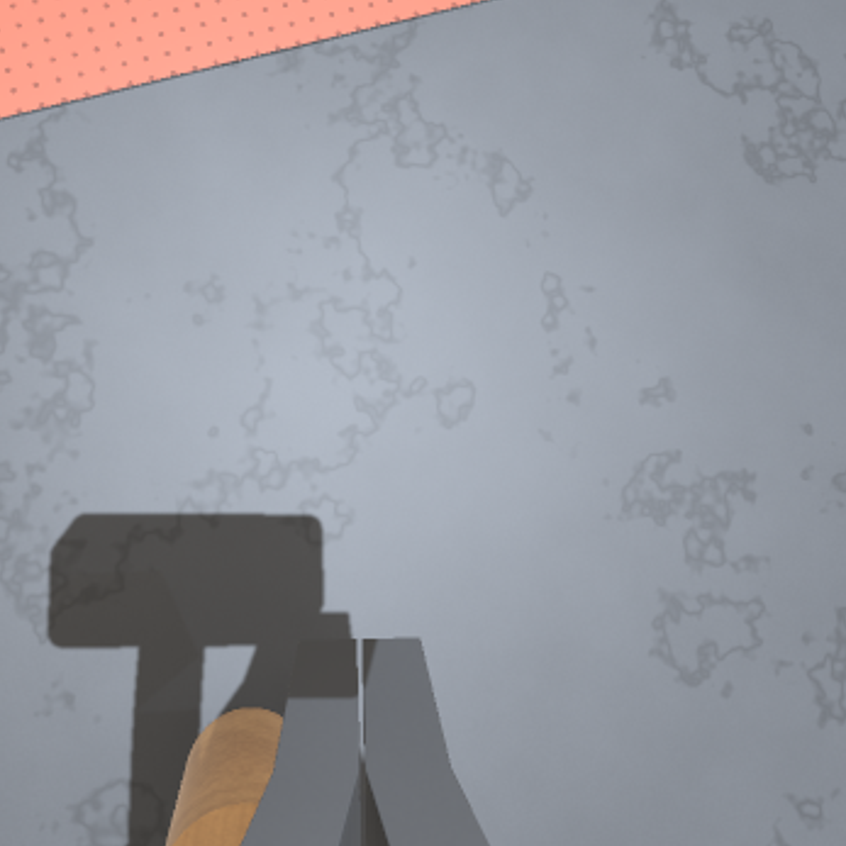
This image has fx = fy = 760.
1. Please report the distance between the fingertips and the cylinder. Use centimetres. Leave out the unit.
3.4
